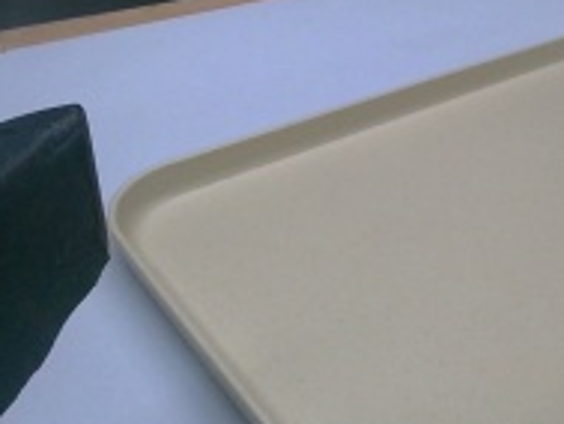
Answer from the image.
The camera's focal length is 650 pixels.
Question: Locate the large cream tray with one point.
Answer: (523, 249)

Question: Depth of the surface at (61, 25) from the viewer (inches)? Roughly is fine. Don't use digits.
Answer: Nineteen inches.

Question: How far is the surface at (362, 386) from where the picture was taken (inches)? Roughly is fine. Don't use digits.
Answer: Seven inches.

